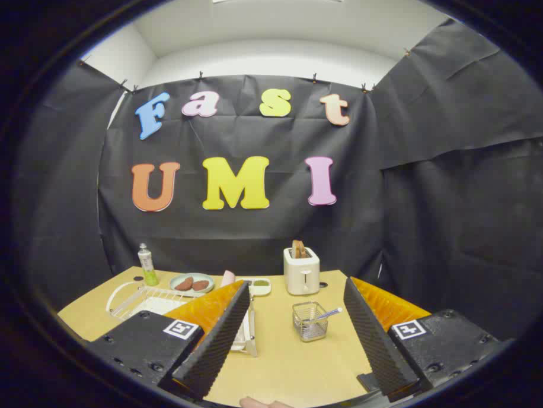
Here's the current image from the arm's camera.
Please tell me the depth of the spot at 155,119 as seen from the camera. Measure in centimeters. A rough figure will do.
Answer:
93cm
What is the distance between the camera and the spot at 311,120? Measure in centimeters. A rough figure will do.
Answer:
103cm
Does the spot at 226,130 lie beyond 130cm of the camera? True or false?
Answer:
false
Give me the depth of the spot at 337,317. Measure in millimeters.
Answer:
440mm
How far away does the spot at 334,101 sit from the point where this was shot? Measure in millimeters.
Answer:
1022mm
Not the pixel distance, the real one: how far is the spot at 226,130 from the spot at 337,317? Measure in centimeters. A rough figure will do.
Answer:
111cm
